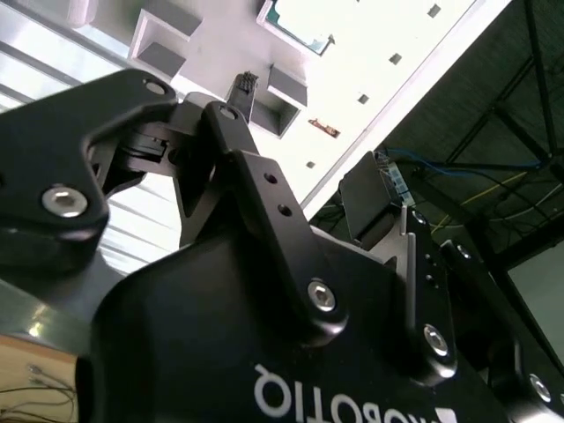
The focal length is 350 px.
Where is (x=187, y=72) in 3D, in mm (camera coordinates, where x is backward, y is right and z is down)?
(-279, -74, -110)

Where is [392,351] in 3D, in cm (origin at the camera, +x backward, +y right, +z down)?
(-7.8, 2.5, 3.2)

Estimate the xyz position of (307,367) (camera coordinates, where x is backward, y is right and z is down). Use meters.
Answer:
(-0.065, 0.005, 0.029)

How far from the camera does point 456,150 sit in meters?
1.191

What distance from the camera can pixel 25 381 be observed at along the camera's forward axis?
0.946m

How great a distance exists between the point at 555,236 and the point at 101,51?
1.278 m

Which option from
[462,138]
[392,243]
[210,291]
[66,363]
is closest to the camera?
[210,291]

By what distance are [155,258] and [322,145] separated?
24.9 cm

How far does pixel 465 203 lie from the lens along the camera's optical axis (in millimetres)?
1362

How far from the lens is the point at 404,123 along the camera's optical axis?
1133 mm

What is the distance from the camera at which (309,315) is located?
0.214ft

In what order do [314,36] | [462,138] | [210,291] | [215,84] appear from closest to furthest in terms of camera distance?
[210,291]
[314,36]
[215,84]
[462,138]

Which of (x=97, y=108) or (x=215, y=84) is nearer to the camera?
(x=97, y=108)

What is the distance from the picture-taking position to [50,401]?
3.362 feet

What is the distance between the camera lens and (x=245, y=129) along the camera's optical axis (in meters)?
0.112

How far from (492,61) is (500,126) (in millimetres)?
236

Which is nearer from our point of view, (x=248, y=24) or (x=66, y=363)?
(x=248, y=24)

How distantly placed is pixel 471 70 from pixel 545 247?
59.2 cm

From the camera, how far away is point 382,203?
133mm

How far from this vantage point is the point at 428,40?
26.3 centimetres

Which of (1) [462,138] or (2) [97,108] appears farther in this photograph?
(1) [462,138]

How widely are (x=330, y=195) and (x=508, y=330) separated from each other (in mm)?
260

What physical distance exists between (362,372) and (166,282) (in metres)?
0.043
